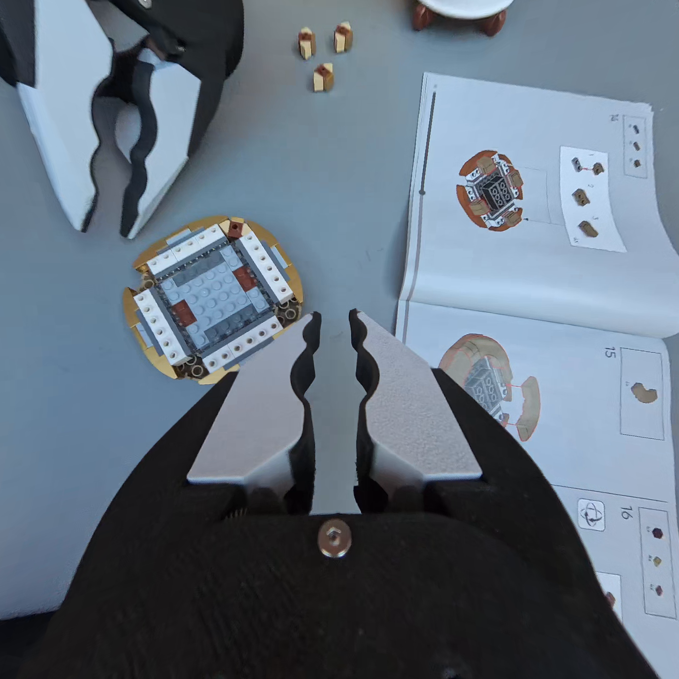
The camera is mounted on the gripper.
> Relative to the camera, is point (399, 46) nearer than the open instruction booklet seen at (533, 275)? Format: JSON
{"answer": false}
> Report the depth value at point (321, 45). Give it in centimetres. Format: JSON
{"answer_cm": 23}
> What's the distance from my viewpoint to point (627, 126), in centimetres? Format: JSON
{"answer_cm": 22}
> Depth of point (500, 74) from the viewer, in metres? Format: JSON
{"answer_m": 0.23}
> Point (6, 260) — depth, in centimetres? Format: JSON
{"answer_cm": 19}
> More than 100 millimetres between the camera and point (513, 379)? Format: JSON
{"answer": true}
